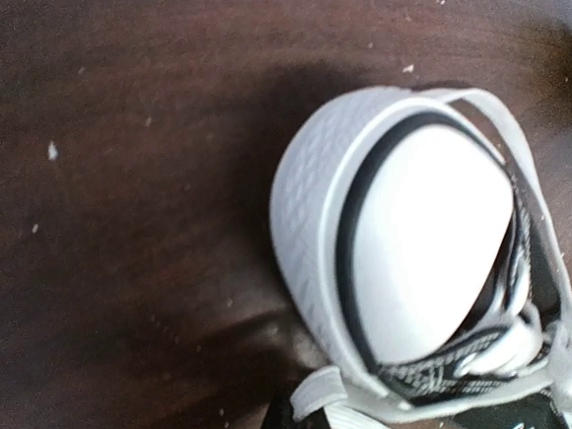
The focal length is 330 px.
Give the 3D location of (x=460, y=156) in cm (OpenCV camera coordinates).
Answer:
(4.1, -1.4, 7.1)

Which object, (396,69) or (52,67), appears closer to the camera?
(52,67)

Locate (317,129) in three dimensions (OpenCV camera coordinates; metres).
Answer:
(0.007, -0.018, 0.071)

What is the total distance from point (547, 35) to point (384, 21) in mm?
153

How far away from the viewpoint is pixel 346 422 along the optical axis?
0.343 feet

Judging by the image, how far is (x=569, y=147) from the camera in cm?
16.0

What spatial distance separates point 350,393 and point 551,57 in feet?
0.757

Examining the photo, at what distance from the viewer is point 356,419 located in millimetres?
106

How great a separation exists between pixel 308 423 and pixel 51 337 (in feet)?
0.249

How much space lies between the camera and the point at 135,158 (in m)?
0.083

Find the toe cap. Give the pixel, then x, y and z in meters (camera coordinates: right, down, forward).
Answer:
[426,237], at (0.030, 0.005, 0.066)

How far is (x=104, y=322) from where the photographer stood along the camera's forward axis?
8.1cm

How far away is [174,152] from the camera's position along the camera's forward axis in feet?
0.284

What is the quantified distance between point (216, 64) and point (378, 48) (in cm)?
5.8

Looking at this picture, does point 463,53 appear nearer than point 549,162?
Yes

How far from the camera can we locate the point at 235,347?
9.4 centimetres

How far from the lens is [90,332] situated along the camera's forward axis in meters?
0.080

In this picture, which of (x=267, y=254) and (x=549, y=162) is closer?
(x=267, y=254)
